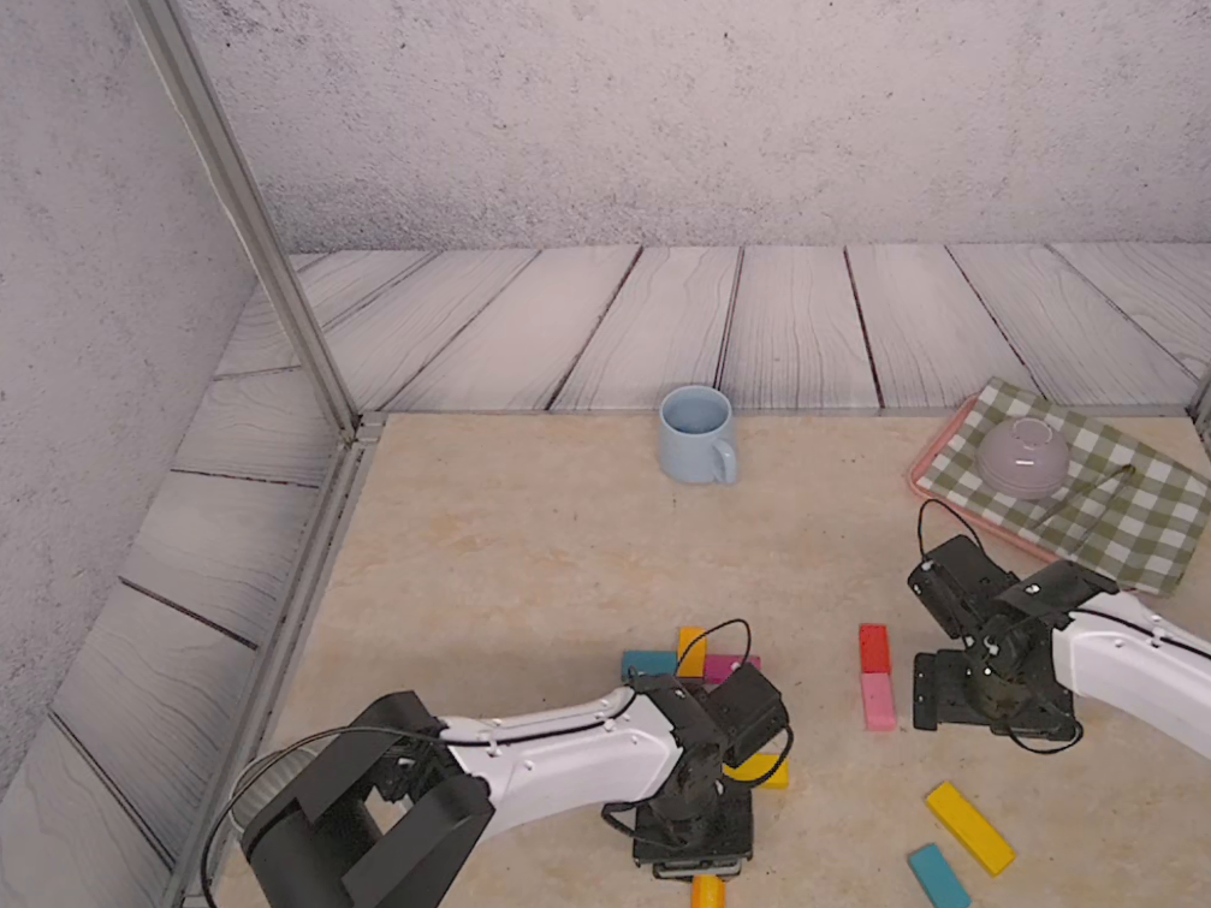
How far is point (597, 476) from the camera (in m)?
1.178
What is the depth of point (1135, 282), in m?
1.122
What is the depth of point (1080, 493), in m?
1.133
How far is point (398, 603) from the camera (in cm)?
105.6
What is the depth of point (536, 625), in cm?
102.8
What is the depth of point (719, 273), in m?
1.111
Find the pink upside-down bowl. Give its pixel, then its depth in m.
(1023, 458), 1.128 m
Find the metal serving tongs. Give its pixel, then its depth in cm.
(1129, 469), 115.5 cm
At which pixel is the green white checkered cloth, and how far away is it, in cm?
(1117, 485), 114.7 cm
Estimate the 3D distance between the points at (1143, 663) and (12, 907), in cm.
83.2
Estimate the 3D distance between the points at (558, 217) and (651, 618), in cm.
47.5
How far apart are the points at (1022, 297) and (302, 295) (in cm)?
89.1
